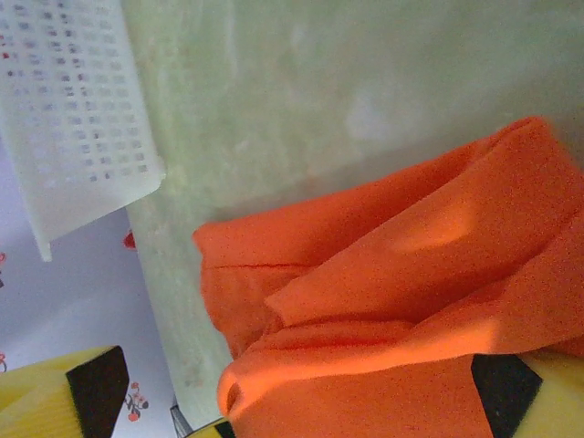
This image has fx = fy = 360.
Input: Point (347, 301) or point (174, 352): which one is nearer the camera?
Output: point (347, 301)
Input: Could you work out the distance between point (174, 352) and point (532, 164)? Use millimetres.
Output: 510 mm
Input: If I'm looking through this camera, how far away is point (492, 312)? Use millimetres.
Output: 82 mm
Input: So how far away from us is point (434, 383) in this picture? Use millimetres.
Output: 109 mm
Input: Is point (551, 152) less than 120 mm out from the lens? Return a boolean.
Output: true
Input: what depth is point (532, 164) at
Use millimetres.
Output: 78 mm
